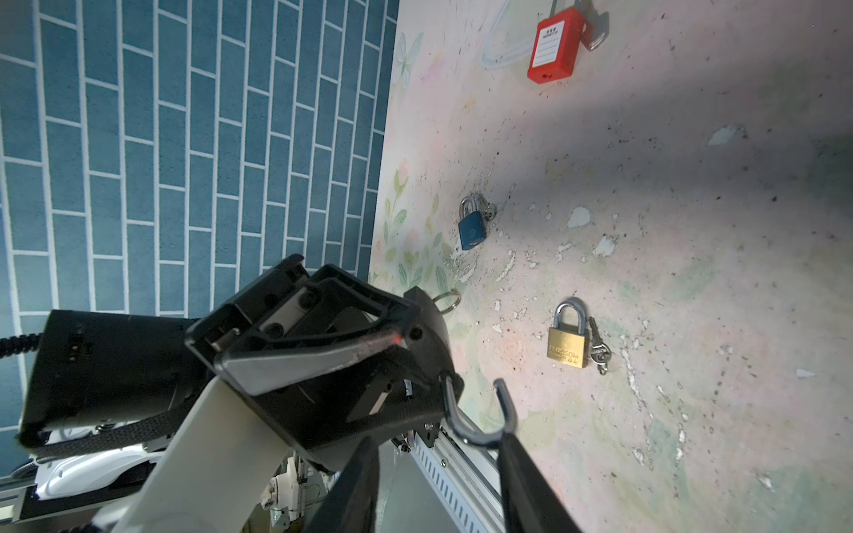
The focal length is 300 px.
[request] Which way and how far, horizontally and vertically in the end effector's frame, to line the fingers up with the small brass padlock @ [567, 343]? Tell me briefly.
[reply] It's 4.8 inches right and 3.2 inches down.
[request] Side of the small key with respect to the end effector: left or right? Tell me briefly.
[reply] The small key is positioned to the gripper's right.
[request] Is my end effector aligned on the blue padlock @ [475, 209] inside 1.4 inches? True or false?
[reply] false
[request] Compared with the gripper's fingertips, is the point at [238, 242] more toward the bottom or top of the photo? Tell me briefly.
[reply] The point at [238, 242] is closer to the top edge than the gripper's fingertips.
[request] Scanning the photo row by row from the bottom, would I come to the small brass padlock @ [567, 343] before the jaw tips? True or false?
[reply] False.
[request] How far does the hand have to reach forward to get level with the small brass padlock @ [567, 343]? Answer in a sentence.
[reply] The approach depth from the fingertips to the small brass padlock @ [567, 343] is about 6.0 inches.
